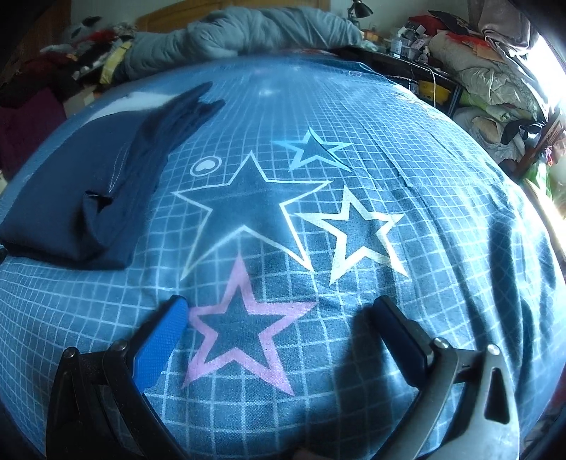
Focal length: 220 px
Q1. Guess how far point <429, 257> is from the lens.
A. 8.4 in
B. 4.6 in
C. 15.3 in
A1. B.

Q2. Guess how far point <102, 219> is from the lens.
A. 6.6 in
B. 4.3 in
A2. B.

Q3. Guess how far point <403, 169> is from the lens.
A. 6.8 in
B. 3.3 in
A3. A.

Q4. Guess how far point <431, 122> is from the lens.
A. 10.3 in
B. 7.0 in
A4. A.

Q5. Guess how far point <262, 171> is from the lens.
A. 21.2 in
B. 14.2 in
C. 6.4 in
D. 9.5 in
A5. C.

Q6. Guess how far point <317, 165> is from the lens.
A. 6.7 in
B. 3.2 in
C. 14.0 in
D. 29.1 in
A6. A.

